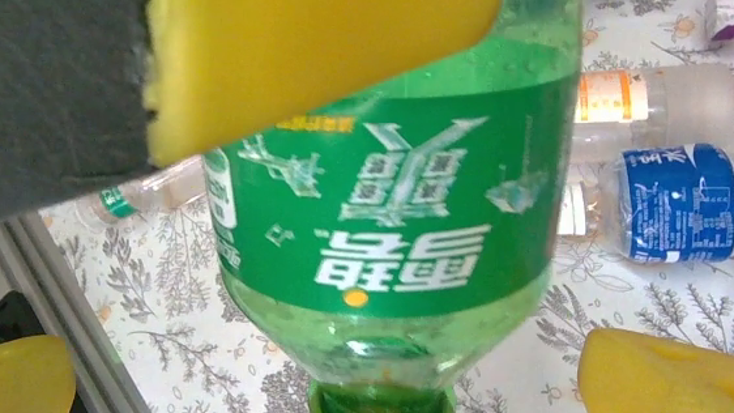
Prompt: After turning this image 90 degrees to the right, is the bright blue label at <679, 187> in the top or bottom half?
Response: bottom

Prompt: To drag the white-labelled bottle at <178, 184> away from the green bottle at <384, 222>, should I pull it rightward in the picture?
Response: no

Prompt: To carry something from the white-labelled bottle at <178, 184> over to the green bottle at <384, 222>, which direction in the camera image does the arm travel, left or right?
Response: right

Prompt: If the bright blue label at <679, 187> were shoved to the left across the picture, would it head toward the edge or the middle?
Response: the middle

